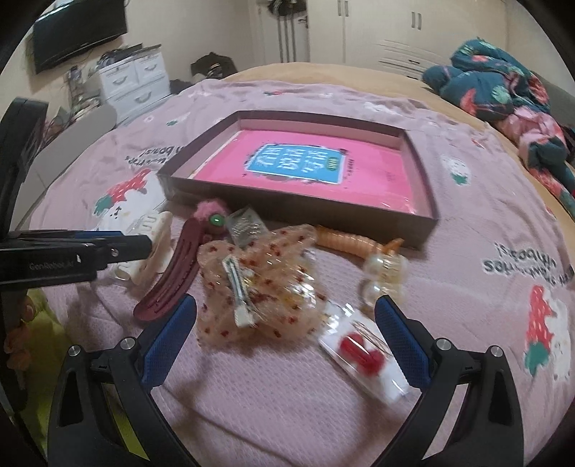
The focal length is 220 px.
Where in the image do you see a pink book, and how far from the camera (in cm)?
(306,165), 27.7 cm

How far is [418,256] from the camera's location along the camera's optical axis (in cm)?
18.3

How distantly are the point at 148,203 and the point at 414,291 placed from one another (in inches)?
12.61

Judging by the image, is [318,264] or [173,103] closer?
[318,264]

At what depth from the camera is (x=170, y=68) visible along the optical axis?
1426mm

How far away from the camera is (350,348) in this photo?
12.1 cm

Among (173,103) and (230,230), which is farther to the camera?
(173,103)

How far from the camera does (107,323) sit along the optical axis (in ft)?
0.47

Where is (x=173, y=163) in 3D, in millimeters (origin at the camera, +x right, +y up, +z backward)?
(-145, 95, -249)

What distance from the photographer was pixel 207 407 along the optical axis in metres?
0.11

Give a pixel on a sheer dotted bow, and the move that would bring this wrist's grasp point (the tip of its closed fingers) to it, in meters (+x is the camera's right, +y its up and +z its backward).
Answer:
(259, 284), offset (-0.017, 0.007, -0.002)

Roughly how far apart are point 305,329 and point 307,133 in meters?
0.33

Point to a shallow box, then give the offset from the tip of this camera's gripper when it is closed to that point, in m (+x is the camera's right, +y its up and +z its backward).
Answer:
[428, 201], offset (0.145, 0.072, -0.062)

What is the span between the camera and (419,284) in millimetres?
162

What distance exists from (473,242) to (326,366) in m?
0.21

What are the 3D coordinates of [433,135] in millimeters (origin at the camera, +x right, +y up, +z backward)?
(304, 205, -342)

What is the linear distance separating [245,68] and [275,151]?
123.67 inches

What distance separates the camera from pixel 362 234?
7.66 inches

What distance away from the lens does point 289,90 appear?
20.94 inches

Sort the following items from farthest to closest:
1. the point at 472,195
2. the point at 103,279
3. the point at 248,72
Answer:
the point at 248,72, the point at 472,195, the point at 103,279
